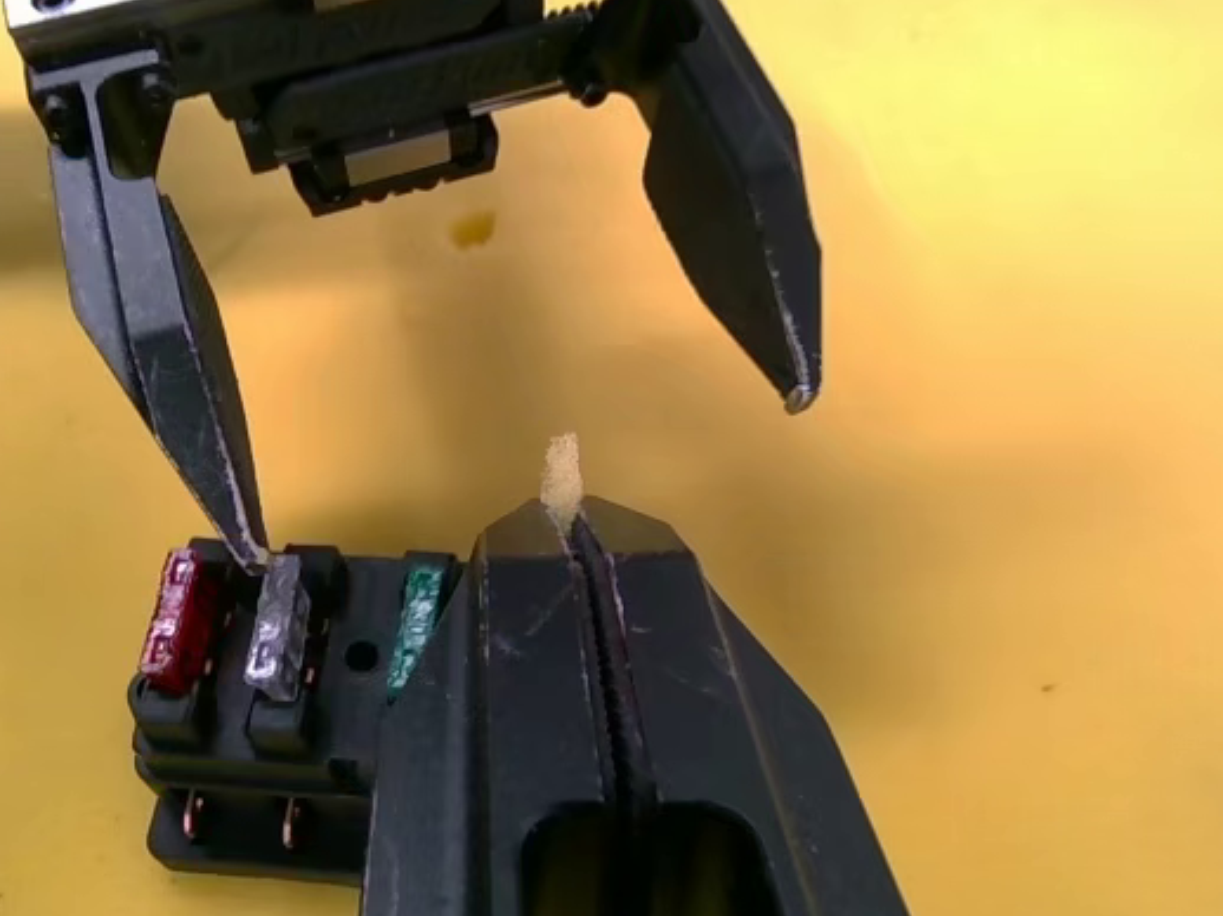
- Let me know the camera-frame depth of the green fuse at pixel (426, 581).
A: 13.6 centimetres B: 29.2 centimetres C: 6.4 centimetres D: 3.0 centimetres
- A
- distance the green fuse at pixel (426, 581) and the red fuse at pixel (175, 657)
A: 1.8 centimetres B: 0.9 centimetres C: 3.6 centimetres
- C
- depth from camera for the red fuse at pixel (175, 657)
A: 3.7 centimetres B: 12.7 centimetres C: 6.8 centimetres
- B
